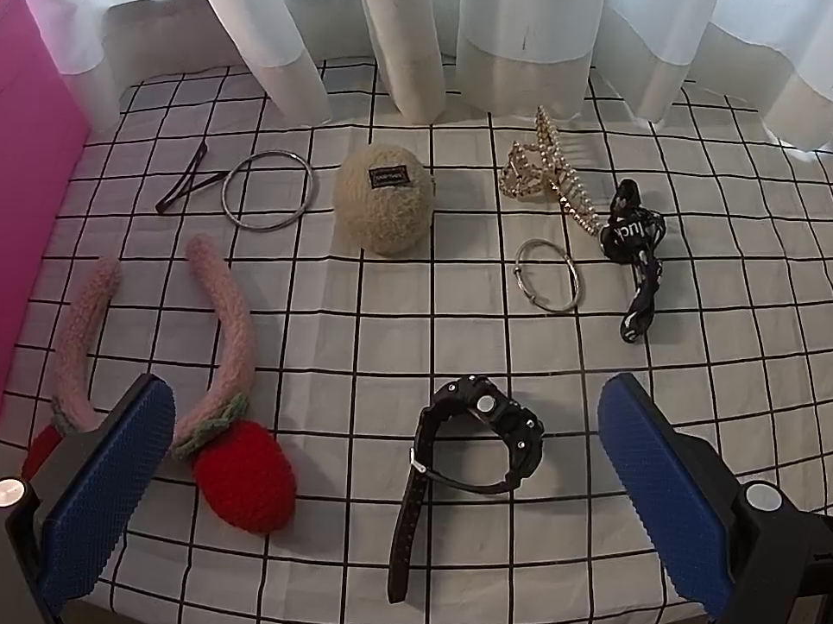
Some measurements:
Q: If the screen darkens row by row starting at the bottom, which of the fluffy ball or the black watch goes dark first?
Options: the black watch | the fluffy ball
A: the black watch
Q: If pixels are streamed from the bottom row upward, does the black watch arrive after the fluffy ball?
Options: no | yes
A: no
